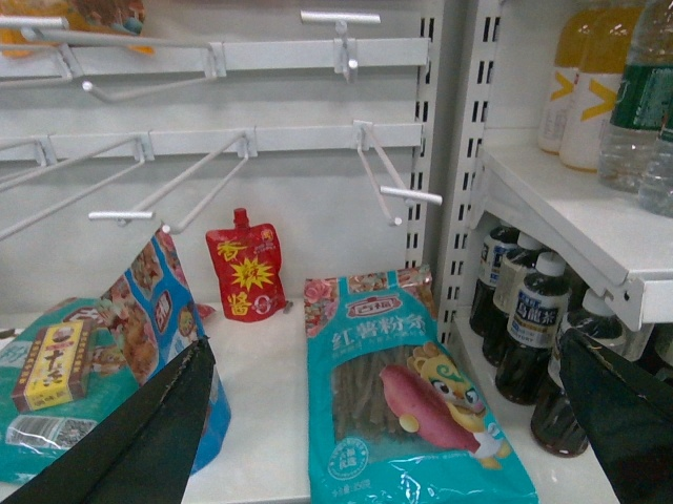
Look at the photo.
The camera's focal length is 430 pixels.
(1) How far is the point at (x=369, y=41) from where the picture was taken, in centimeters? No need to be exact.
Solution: 49 centimeters
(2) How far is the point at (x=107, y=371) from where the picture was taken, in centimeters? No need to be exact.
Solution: 47 centimeters
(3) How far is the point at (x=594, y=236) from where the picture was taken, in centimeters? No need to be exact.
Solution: 33 centimeters
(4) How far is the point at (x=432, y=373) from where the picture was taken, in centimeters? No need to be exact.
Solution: 48 centimeters
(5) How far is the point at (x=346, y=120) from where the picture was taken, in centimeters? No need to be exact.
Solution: 55 centimeters
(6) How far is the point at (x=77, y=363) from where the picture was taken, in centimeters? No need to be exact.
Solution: 45 centimeters
